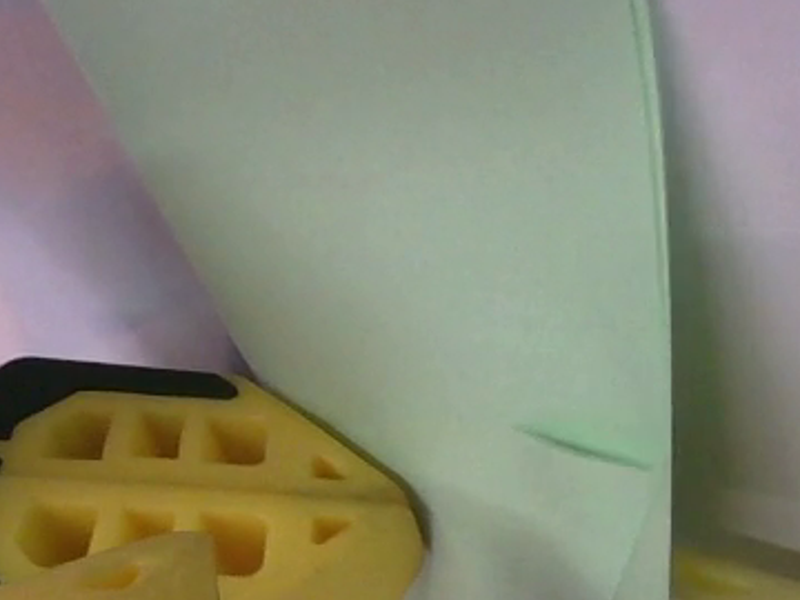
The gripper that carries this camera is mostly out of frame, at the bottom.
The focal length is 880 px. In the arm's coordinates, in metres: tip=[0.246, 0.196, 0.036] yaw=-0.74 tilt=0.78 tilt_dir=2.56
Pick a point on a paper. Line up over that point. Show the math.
Paper: at (347, 16)
Where the gripper would land: (543, 462)
Error right in the picture ~ -0.035 m
Error up in the picture ~ 0.047 m
Picture right, in the arm's axes = (cos(yaw), sin(yaw)) = (cos(-0.74), sin(-0.74)) = (0.738, -0.674)
Picture up, in the arm's axes = (-sin(yaw), cos(yaw)) = (0.674, 0.738)
Move = error right * picture right + error up * picture up = -0.035 * (0.738, -0.674) + 0.047 * (0.674, 0.738) = (0.006, 0.058) m
Target = tip + move = (0.246, 0.196) + (0.006, 0.058) = (0.252, 0.254) m
Length of the move = sqrt(0.006**2 + 0.058**2) = 0.058 m
Lined up already (within 0.02 m)? 0.058 >= 0.02, so no
